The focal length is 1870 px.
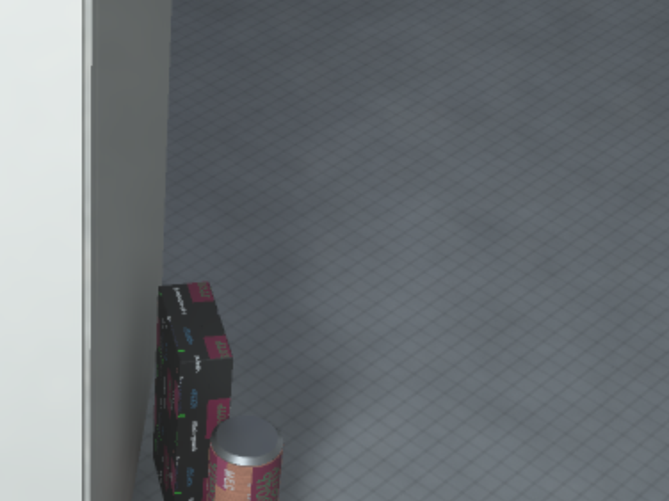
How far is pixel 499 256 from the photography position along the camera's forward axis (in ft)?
5.792

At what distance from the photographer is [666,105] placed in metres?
2.002

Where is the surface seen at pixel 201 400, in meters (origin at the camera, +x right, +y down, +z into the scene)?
(-0.097, 0.110, 1.361)

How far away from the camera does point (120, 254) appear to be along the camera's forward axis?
1.186m

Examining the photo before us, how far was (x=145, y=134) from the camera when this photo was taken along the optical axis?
1297mm

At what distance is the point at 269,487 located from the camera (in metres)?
1.348

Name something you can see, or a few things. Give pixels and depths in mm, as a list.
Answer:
- can (242, 500): 1345 mm
- box (189, 398): 1357 mm

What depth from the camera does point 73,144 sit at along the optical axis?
3.142ft

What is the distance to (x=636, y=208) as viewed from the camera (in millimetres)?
1846

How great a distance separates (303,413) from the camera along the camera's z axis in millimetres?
1568
